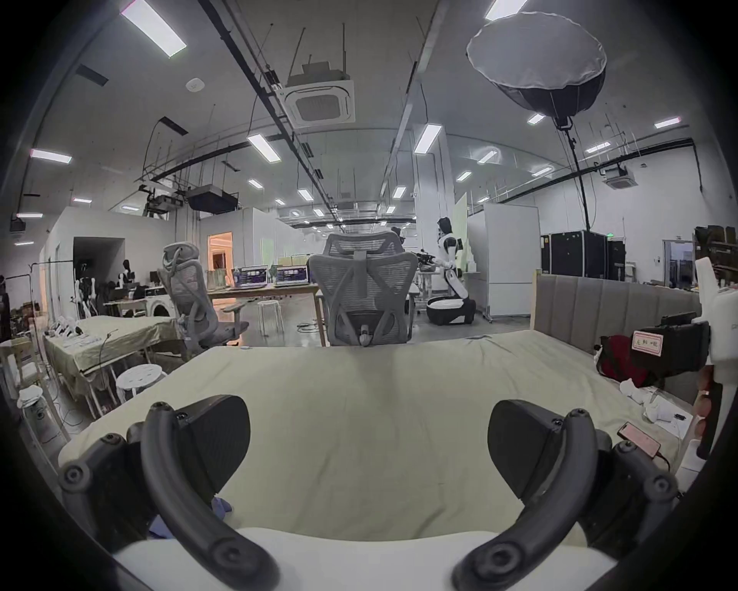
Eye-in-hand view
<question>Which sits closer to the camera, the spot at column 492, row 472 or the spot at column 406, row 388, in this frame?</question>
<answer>spot at column 492, row 472</answer>
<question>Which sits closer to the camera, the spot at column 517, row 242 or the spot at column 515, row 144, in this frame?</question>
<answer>spot at column 517, row 242</answer>
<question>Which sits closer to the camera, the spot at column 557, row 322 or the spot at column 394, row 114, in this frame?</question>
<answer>spot at column 557, row 322</answer>
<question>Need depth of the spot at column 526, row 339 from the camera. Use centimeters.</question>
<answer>98.2</answer>
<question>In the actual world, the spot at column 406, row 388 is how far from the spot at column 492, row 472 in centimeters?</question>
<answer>41.8</answer>
